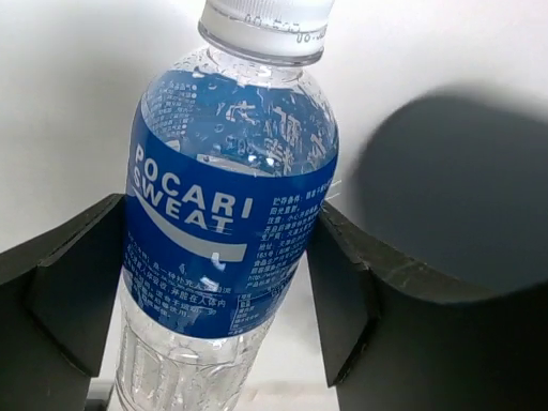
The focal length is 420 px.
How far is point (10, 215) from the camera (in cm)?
28.7
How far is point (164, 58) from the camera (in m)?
0.270
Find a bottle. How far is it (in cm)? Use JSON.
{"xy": [234, 146], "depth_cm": 9.6}
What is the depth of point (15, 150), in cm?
27.0
